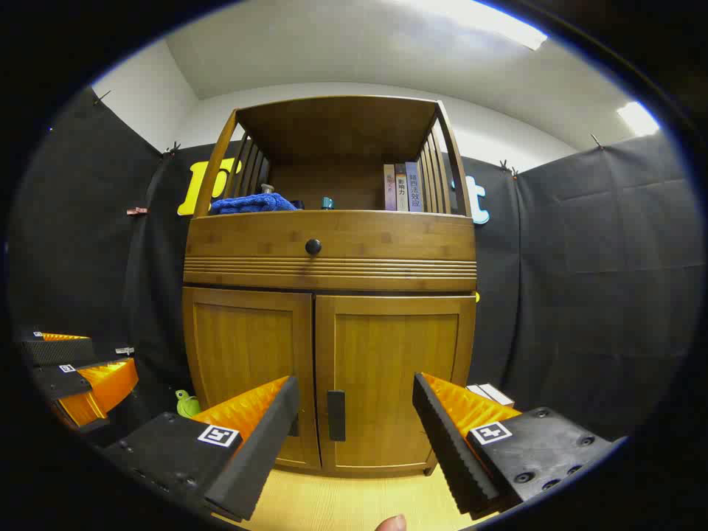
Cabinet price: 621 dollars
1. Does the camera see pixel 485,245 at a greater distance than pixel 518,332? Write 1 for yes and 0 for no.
1
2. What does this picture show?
A gripper with orange and black fingers faces a brown wooden cabinet with books and a blue cloth on its open shelf, surrounded by black curtains.
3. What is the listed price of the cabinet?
The listed price is 621 dollars.
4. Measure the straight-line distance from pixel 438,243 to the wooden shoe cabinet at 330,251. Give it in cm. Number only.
18.2
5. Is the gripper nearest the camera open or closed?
The gripper is open.
